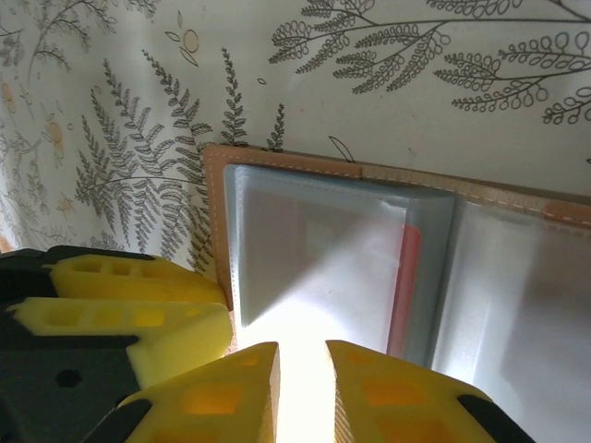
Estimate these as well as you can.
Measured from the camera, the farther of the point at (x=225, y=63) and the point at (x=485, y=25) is the point at (x=225, y=63).
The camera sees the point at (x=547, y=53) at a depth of 71 millimeters.
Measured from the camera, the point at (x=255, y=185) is 107 millimeters away.
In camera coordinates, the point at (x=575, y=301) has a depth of 77 millimeters.
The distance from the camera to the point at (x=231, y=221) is 119 millimeters.
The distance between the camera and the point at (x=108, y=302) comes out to 116 millimeters.
